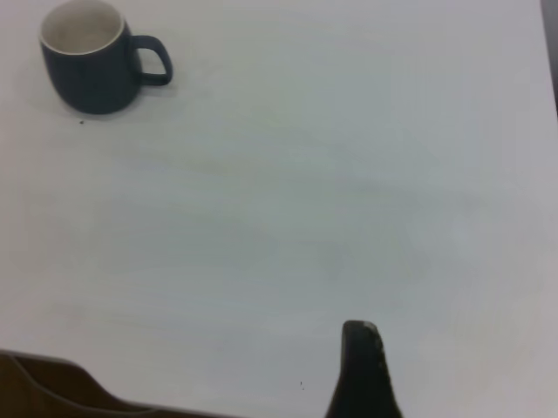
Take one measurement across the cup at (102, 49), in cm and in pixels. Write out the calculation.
True span ≈ 9.7 cm
Edge pixels: (50, 79), (131, 34)
Span in pixels = √((131 − 50)² + (79 − 34)²) = 93 px
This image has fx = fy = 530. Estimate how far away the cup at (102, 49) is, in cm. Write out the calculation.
Distance from the camera = focal length × true span ÷ span in pixels = 530 × 9.7 ÷ 93 = 55.3 cm
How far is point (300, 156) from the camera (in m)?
0.561
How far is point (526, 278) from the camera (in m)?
0.504
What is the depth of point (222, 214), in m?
0.526
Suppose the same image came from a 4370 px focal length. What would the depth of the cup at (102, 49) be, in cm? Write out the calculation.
Distance from the camera = focal length × true span ÷ span in pixels = 4370 × 9.7 ÷ 93 = 455.8 cm
